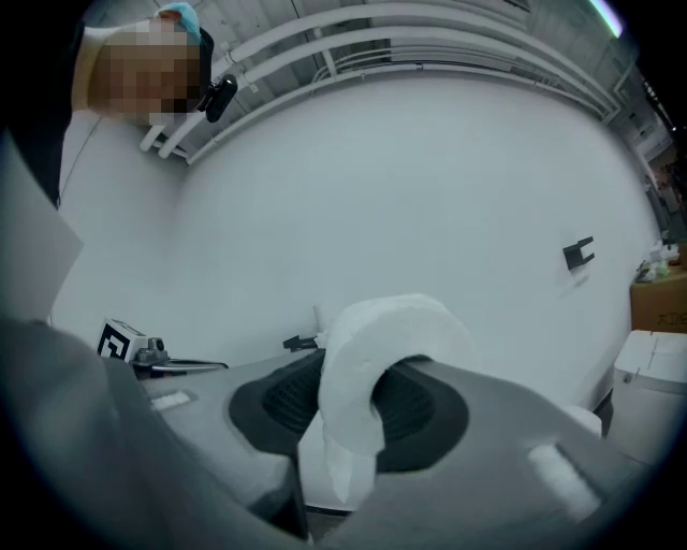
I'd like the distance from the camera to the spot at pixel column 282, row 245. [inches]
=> 24.3
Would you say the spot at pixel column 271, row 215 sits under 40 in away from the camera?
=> Yes.
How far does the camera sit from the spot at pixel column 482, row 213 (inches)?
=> 19.3
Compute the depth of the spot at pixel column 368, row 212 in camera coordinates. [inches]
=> 22.6
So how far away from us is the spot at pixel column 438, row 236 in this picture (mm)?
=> 510
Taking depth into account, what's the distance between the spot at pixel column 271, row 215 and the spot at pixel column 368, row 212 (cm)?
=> 42.5
